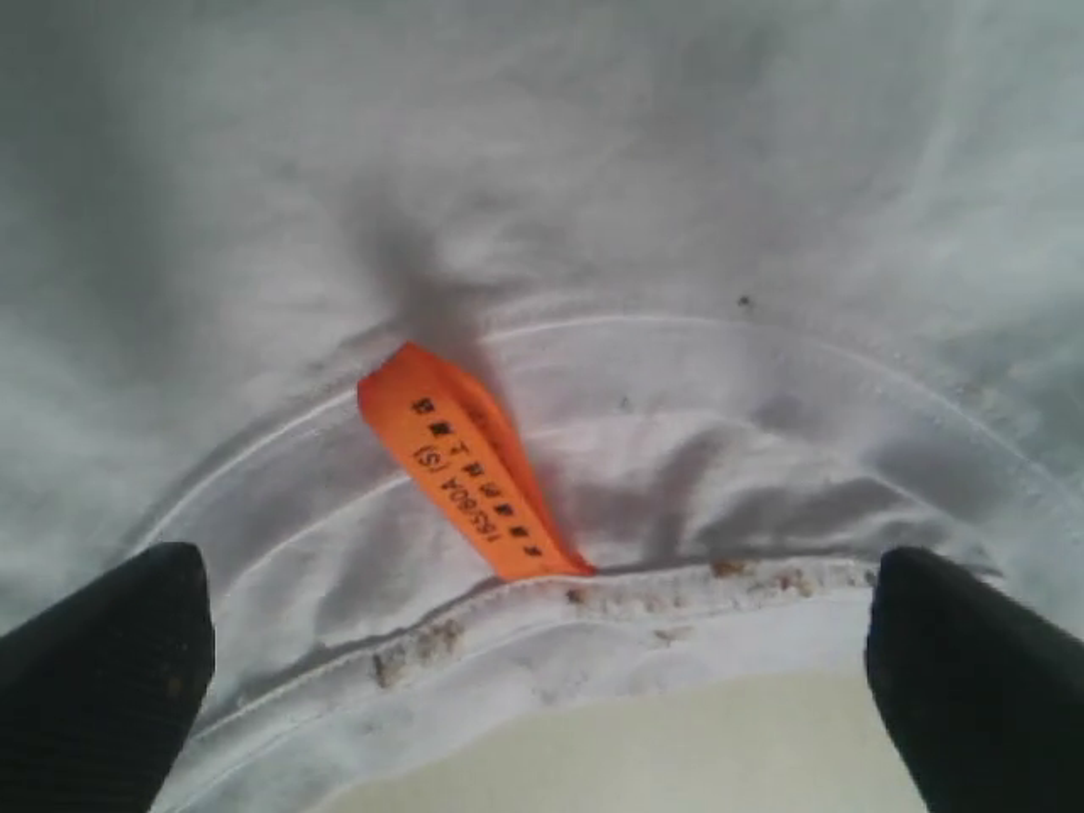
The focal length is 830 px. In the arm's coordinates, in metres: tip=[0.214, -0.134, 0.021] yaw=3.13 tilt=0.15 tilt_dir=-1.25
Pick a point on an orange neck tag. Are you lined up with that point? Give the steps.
Orange neck tag: pixel (466, 459)
Going straight down, the gripper lands at: (539, 546)
Error right in the picture ≈ -0.011 m
Error up in the picture ≈ 0.016 m
Picture right, in the arm's axes = (cos(yaw), sin(yaw)) = (cos(3.13), sin(3.13)) = (-1.000, 0.012)
Picture up, in the arm's axes = (-sin(yaw), cos(yaw)) = (-0.012, -1.000)
Move = error right · picture right + error up · picture up = -0.011 · (-1.000, 0.012) + 0.016 · (-0.012, -1.000) = (0.011, -0.016) m
New position = tip + move = (0.214, -0.134) + (0.011, -0.016) = (0.225, -0.150) m
Length of the move = √(0.011² + (-0.016)²) = 0.019 m
Lined up (within 0.02 m)? 0.019 < 0.02, so yes
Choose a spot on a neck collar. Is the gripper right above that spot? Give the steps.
Neck collar: pixel (676, 595)
Going straight down, the gripper lands at: (539, 546)
Error right in the picture ≈ 0.023 m
Error up in the picture ≈ -0.011 m
Picture right, in the arm's axes = (cos(yaw), sin(yaw)) = (cos(3.13), sin(3.13)) = (-1.000, 0.012)
Picture up, in the arm's axes = (-sin(yaw), cos(yaw)) = (-0.012, -1.000)
Move = error right · picture right + error up · picture up = 0.023 · (-1.000, 0.012) + (-0.011) · (-0.012, -1.000) = (-0.023, 0.011) m
New position = tip + move = (0.214, -0.134) + (-0.023, 0.011) = (0.191, -0.123) m
Length of the move = √((-0.023)² + 0.011²) = 0.025 m
Lined up (within 0.02 m)? 0.025 ≥ 0.02, so no
